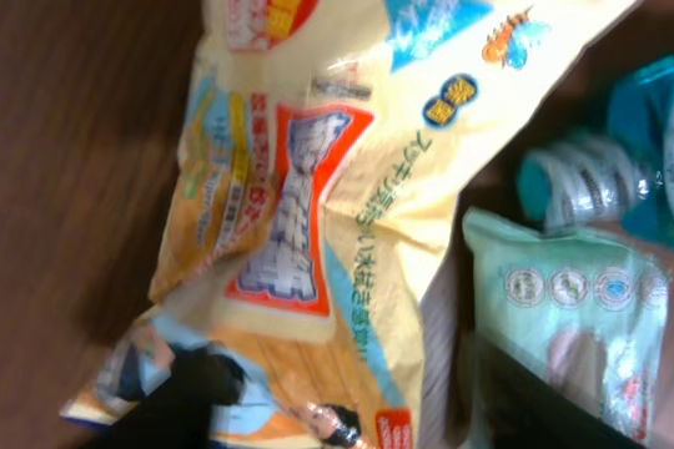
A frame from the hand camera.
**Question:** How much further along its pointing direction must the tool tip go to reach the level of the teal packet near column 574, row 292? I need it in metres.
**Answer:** About 0.055 metres.

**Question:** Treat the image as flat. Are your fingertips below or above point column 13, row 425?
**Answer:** The fingertips appear above point column 13, row 425 in the image.

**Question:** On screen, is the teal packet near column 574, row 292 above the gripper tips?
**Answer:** Yes.

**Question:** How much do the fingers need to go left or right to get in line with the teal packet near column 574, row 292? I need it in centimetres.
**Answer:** Just about 9.0 centimetres right.

